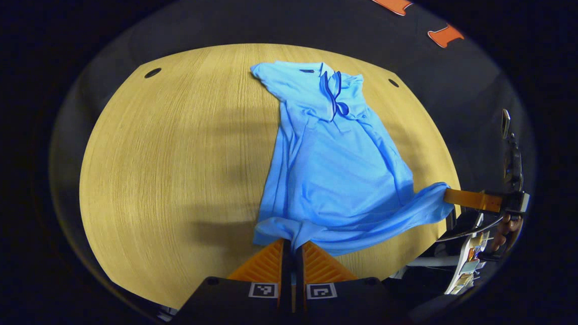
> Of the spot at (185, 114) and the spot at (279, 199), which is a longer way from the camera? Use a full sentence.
Seen from the camera, of the spot at (185, 114) and the spot at (279, 199) the further one is the spot at (185, 114).
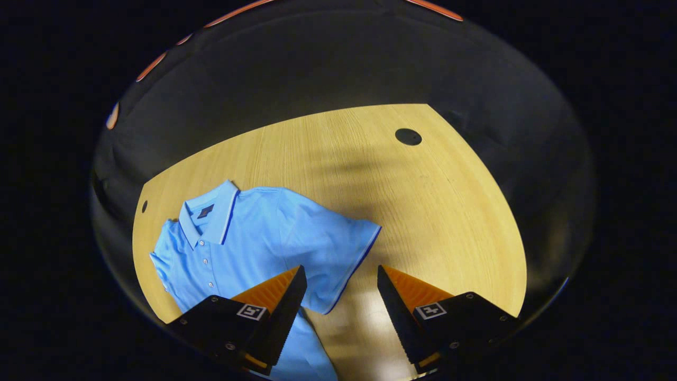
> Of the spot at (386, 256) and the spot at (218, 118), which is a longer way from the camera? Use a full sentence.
Seen from the camera, of the spot at (386, 256) and the spot at (218, 118) the further one is the spot at (218, 118).
